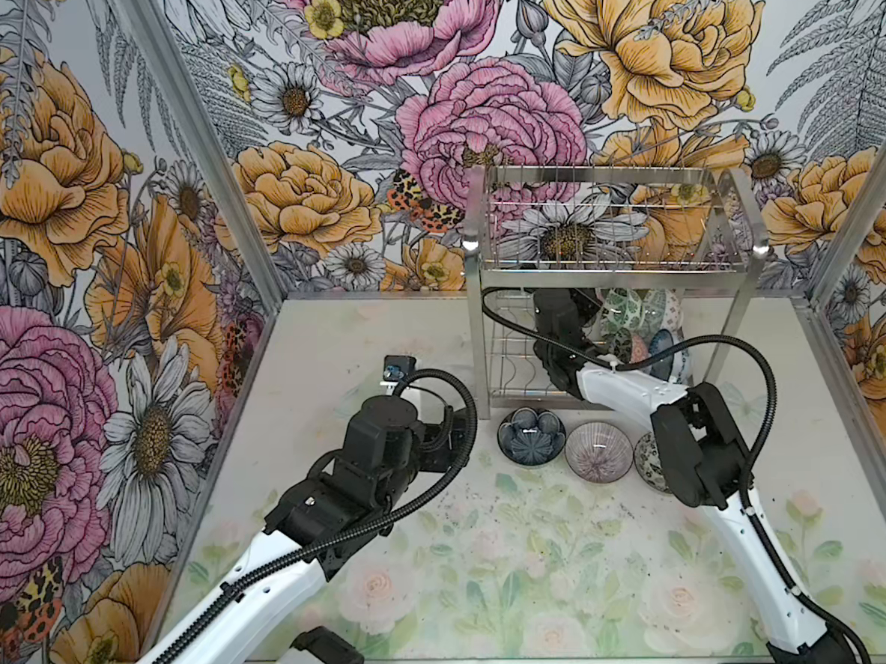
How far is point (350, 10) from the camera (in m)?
0.84
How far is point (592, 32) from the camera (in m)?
0.87
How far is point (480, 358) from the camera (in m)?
0.91
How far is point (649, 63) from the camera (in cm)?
90.4
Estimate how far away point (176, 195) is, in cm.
90.9
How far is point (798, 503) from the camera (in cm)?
93.8
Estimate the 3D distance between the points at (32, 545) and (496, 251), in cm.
82.3
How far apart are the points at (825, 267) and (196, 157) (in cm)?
122.7
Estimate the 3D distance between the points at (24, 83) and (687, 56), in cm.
87.1
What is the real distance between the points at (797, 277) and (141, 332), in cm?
124.7
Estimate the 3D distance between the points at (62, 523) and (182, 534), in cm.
25.5
